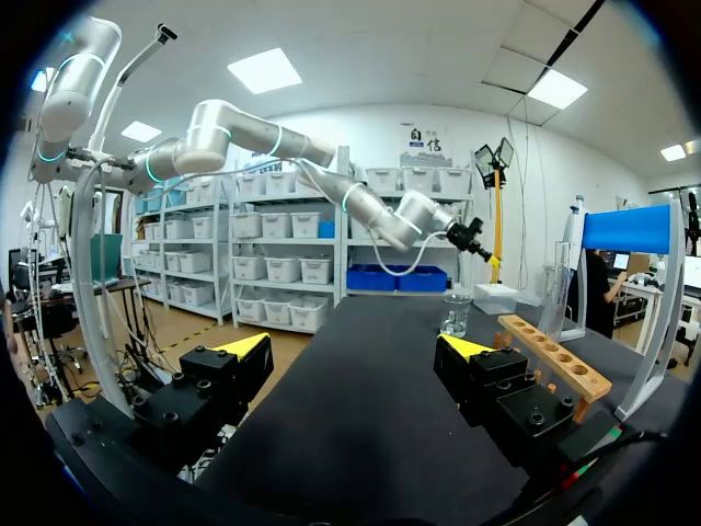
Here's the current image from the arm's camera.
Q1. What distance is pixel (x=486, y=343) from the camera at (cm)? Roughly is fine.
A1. 39

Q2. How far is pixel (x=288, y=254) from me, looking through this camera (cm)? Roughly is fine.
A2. 255

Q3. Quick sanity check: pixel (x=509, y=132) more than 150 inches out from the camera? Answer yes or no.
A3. No.

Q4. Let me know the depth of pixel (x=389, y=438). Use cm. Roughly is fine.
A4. 18

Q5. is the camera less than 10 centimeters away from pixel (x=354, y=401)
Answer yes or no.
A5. No.

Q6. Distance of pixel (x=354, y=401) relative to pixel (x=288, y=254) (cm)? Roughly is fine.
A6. 243

